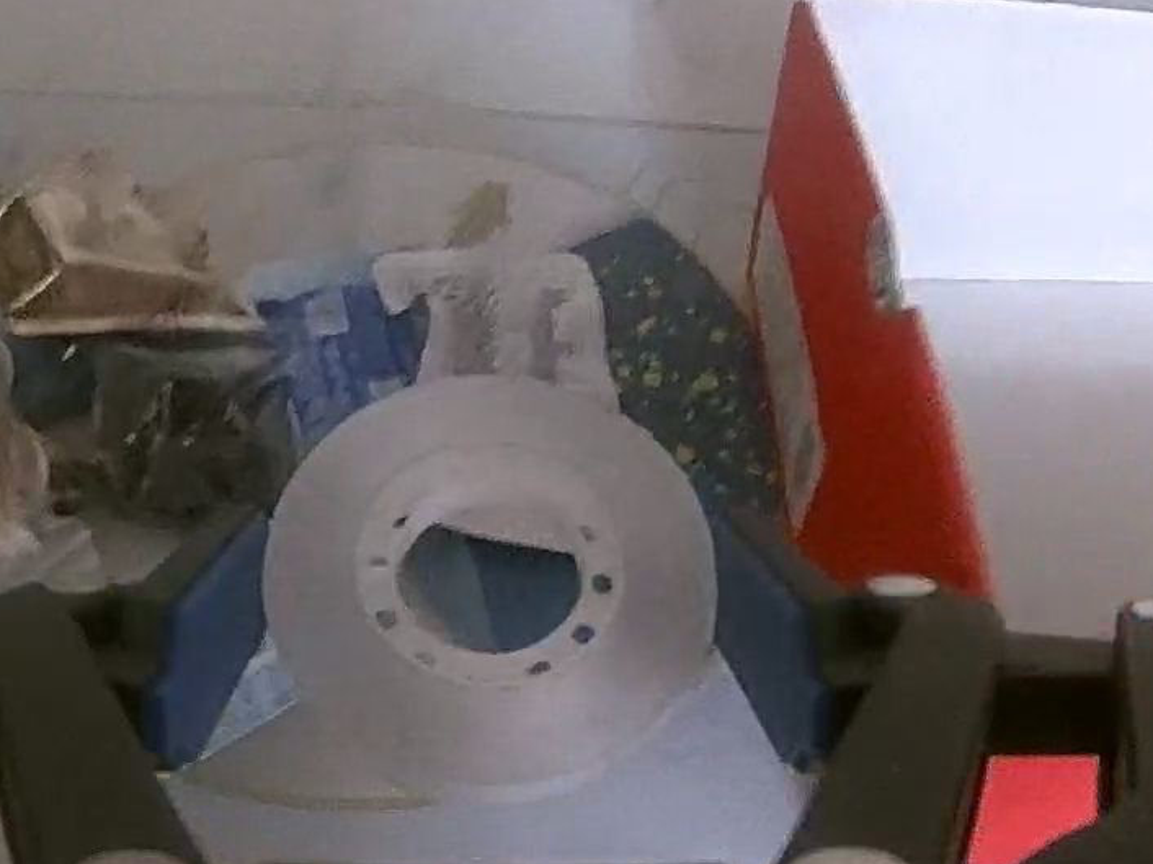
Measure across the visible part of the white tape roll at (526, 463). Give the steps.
True size ≈ 4.7 cm
Opposite edges: (489, 378), (489, 794)
Apparent size = 794 - 378 = 416 px
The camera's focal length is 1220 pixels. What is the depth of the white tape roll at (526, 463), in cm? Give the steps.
Distance from the camera = focal length × true size / apparent size = 1220 × 4.7 / 416 = 13.8 cm
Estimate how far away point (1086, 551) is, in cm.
30.2
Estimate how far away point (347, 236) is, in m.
0.383
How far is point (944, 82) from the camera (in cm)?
33.7
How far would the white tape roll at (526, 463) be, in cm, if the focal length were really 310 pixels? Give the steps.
Distance from the camera = focal length × true size / apparent size = 310 × 4.7 / 416 = 3.5 cm
